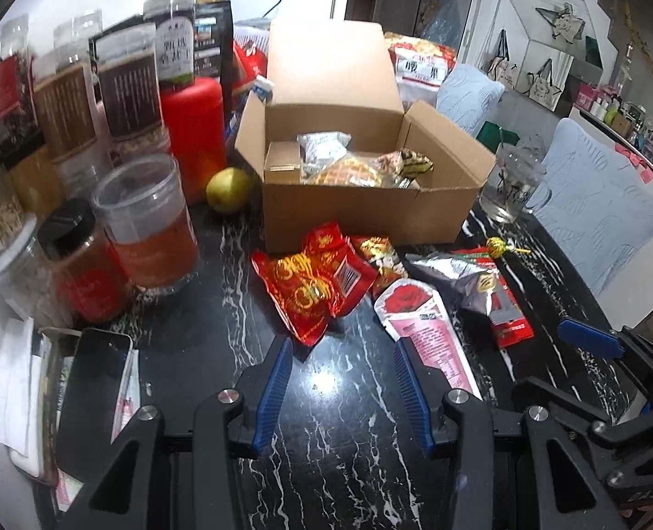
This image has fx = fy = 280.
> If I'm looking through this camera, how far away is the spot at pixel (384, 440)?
6.9 inches from the camera.
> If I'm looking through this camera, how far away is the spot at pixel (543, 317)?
10.4 inches from the camera.
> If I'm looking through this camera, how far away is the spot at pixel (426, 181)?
15.2 inches from the camera.
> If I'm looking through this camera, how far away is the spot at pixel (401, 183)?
14.1 inches from the camera.
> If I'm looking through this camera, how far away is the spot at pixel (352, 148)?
18.0 inches from the camera.
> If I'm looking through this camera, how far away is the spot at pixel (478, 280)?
9.2 inches from the camera.
